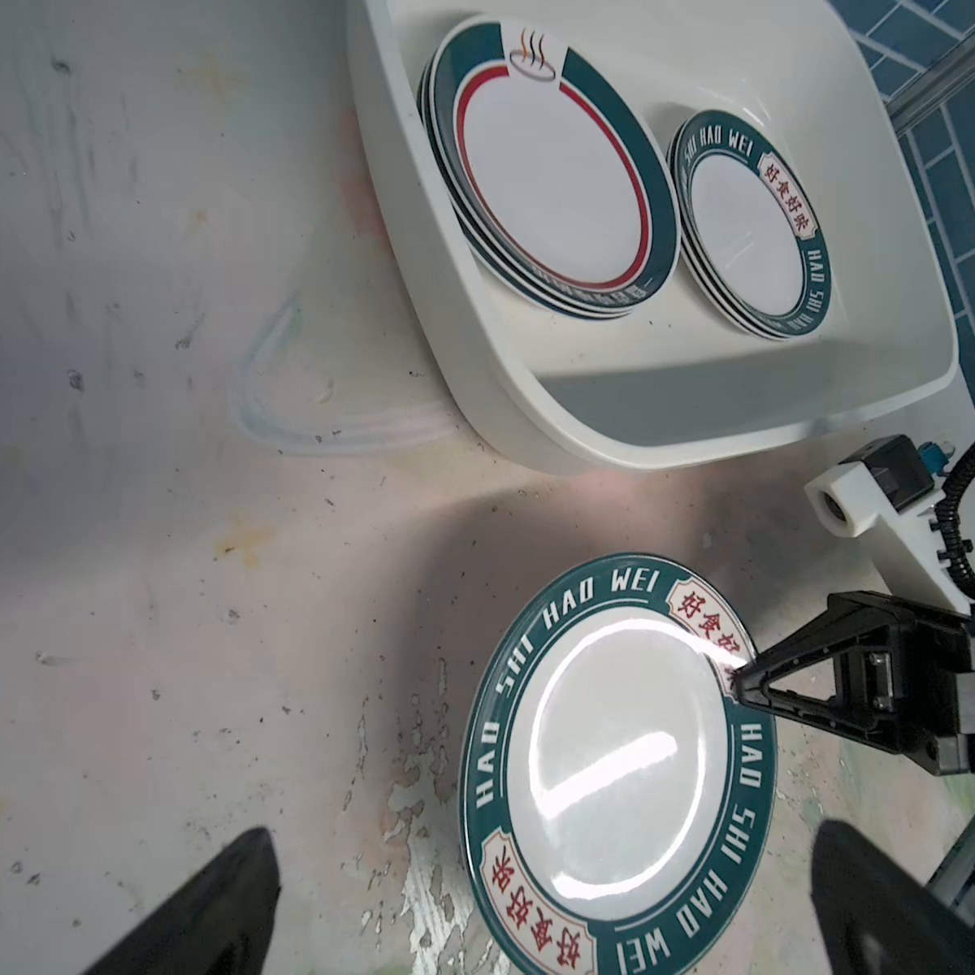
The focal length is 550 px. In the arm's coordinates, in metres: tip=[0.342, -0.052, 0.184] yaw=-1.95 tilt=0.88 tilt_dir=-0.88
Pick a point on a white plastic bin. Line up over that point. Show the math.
White plastic bin: pixel (524, 424)
Spot straight below the gripper: (333, 758)
Gap right in the image ≈ 0.053 m
Gap up in the image ≈ 0.131 m
Image right, in the arm's axes = (cos(yaw), sin(yaw)) = (cos(-1.95), sin(-1.95)) = (-0.370, -0.929)
Image up, in the arm's axes = (-sin(yaw), cos(yaw)) = (0.929, -0.370)
Move = gap right · image right + gap up · image up = 0.053 · (-0.370, -0.929) + 0.131 · (0.929, -0.370) = (0.102, -0.098) m
Goal = tip + move = (0.342, -0.052) + (0.102, -0.098) = (0.444, -0.150) m
Length of the move = √(0.102² + (-0.098)²) = 0.141 m
Already lined up (within 0.02 m)? 0.141 ≥ 0.02, so no
